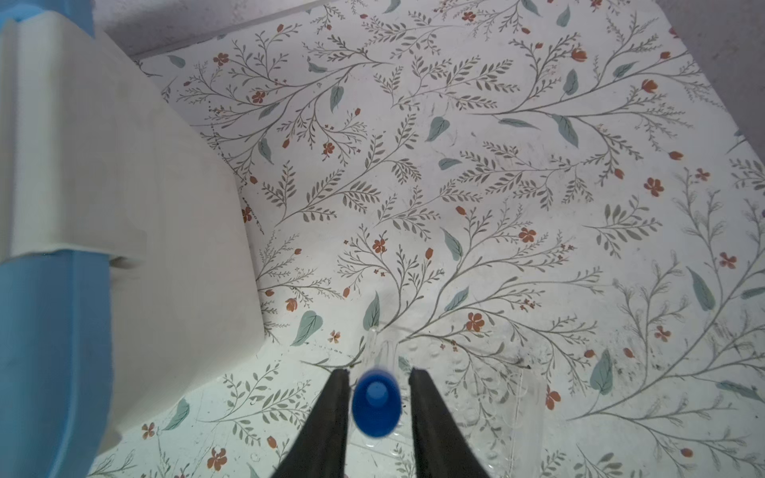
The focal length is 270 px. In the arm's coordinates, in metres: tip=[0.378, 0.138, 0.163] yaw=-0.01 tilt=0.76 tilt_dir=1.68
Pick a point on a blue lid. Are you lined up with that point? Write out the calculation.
Blue lid: pixel (375, 407)
Going straight down, the gripper lands at: (376, 385)
Offset right in the picture ≈ 0.001 m
Offset up in the picture ≈ -0.002 m
Picture right, in the arm's axes = (cos(yaw), sin(yaw)) = (cos(-0.01), sin(-0.01)) = (1.000, -0.010)
Picture up, in the arm's axes = (-sin(yaw), cos(yaw)) = (0.010, 1.000)
Move = offset right * picture right + offset up * picture up = 0.001 * (1.000, -0.010) + (-0.002) * (0.010, 1.000) = (0.001, -0.002) m
New position = tip + move = (0.378, 0.138) + (0.001, -0.002) = (0.379, 0.136) m
Length of the move = sqrt(0.001^2 + (-0.002)^2) = 0.002 m
Lined up (within 0.02 m)? 0.002 < 0.02, so yes
